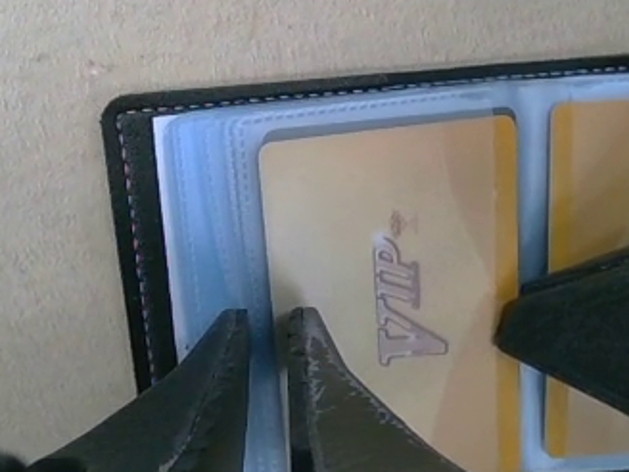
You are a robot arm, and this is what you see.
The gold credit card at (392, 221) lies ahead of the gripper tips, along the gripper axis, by 19 millimetres.
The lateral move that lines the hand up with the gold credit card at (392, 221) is 25 millimetres to the right.
